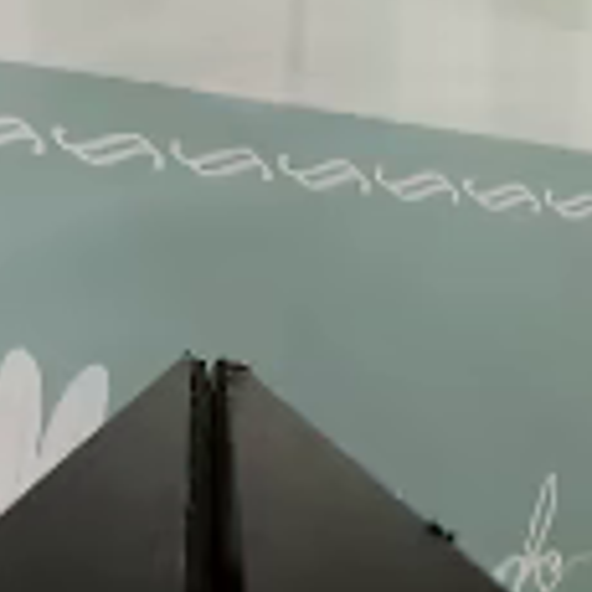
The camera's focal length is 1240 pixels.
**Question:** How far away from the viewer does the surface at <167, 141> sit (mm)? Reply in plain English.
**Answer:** The camera sees the surface at <167, 141> at a depth of 333 millimeters.

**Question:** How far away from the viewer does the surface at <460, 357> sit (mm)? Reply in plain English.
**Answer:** The camera sees the surface at <460, 357> at a depth of 391 millimeters.

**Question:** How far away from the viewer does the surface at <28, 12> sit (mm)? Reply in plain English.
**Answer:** The camera sees the surface at <28, 12> at a depth of 311 millimeters.

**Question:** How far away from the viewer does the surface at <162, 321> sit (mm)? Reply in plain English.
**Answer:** The camera sees the surface at <162, 321> at a depth of 332 millimeters.

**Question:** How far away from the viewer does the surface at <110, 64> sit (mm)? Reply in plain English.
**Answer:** The camera sees the surface at <110, 64> at a depth of 324 millimeters.

